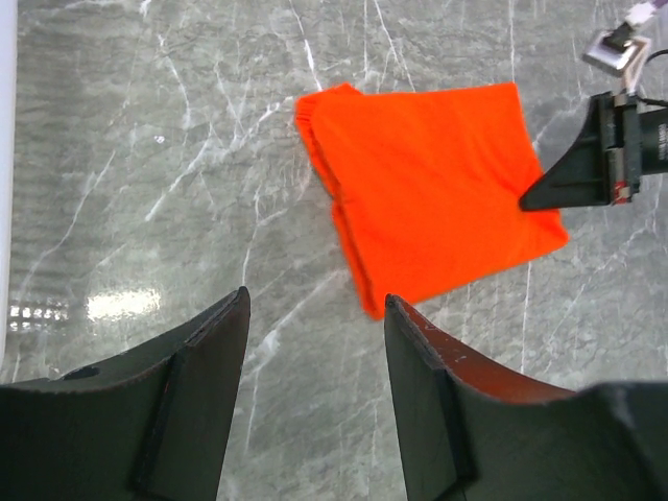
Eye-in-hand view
**how far away is the spot at x=290, y=232 from the camera in this shot
A. 94 mm B. 180 mm C. 653 mm D. 342 mm**
D.

**If you stretched a string from the spot at x=636, y=252 straight to the spot at x=427, y=69, how long would it be?
A. 220 mm B. 138 mm C. 351 mm**
C.

**Which is the more distant of the spot at x=175, y=134 and the spot at x=636, y=252?
A. the spot at x=175, y=134 B. the spot at x=636, y=252**
B.

**How distant is the spot at x=175, y=134 from the spot at x=290, y=232?
A. 516 mm B. 58 mm C. 120 mm D. 248 mm**
C.

